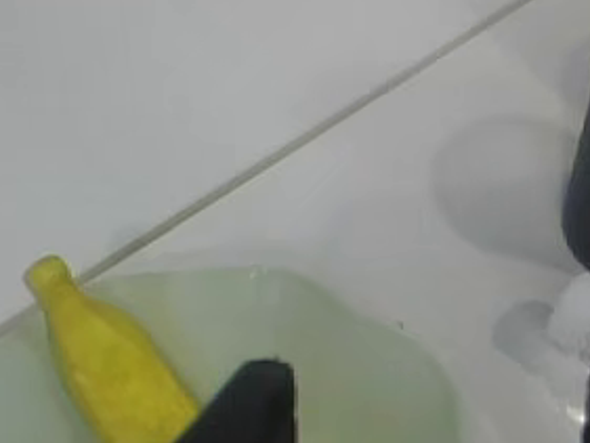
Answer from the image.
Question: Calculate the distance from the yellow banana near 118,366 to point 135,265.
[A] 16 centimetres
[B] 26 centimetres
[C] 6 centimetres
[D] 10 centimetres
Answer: D

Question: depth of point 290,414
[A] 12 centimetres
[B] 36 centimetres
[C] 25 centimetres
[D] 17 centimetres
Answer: A

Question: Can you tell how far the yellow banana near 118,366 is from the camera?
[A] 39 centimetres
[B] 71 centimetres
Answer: A

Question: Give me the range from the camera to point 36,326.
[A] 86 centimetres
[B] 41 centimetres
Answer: B

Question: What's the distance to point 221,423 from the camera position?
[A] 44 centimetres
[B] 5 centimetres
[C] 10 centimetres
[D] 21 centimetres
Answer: C

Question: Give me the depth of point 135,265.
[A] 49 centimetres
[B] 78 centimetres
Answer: A

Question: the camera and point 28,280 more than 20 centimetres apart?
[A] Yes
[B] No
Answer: A

